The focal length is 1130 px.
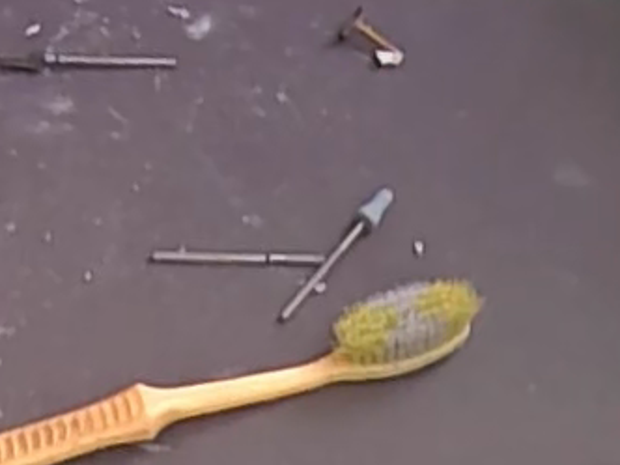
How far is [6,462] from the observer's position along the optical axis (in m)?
0.246

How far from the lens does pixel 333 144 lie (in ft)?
1.061

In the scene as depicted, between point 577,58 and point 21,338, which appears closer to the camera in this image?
point 21,338

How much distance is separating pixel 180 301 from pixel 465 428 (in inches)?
3.01

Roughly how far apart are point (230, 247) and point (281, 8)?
0.095 metres

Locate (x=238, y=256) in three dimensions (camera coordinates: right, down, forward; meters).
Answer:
(-0.019, 0.006, 0.295)

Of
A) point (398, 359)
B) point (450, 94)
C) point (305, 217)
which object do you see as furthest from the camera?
point (450, 94)

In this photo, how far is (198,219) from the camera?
0.981 ft

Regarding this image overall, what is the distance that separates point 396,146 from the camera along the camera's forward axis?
1.058ft

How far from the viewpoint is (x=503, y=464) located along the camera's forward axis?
265 mm

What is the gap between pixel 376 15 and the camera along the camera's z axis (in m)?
0.349

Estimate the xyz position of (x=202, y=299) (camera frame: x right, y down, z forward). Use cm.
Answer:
(-2.7, 1.7, 28.8)

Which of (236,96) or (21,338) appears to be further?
(236,96)

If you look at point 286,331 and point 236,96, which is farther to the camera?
point 236,96

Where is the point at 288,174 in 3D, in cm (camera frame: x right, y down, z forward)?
(-0.6, -1.6, 31.4)

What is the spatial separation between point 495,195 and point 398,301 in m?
0.061

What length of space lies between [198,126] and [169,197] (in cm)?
2.9

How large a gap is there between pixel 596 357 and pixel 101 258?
0.419ft

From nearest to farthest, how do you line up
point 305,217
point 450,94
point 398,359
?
point 398,359 < point 305,217 < point 450,94

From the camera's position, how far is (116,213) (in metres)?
0.299

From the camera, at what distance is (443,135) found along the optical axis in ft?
1.073

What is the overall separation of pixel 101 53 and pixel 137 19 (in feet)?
0.060

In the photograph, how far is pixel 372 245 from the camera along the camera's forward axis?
0.985ft
